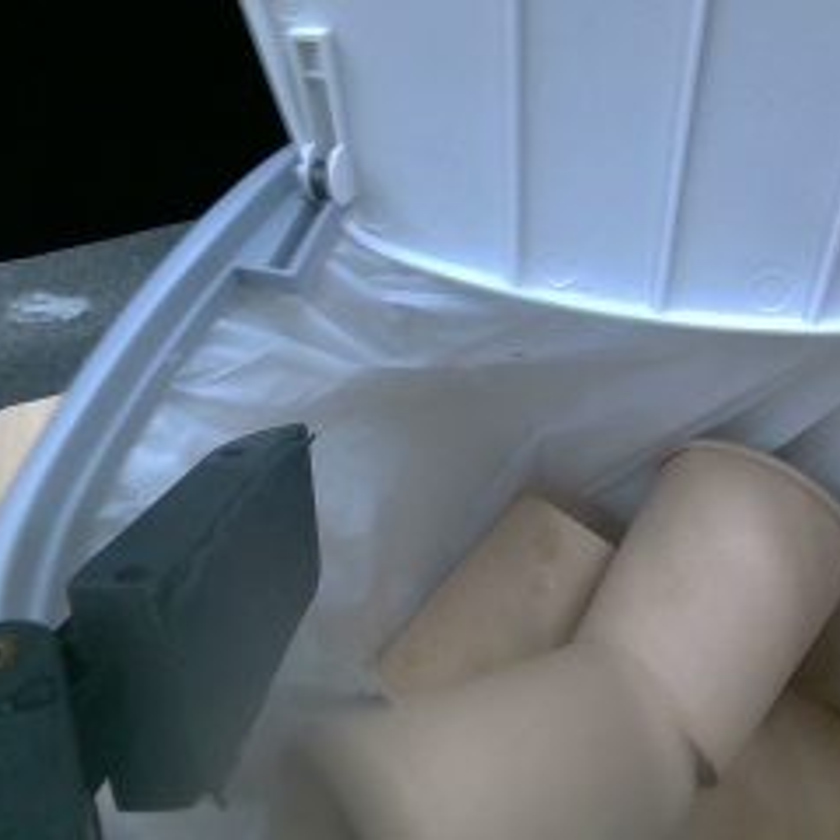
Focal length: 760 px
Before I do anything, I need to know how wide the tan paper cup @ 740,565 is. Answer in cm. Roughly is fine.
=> roughly 6 centimetres
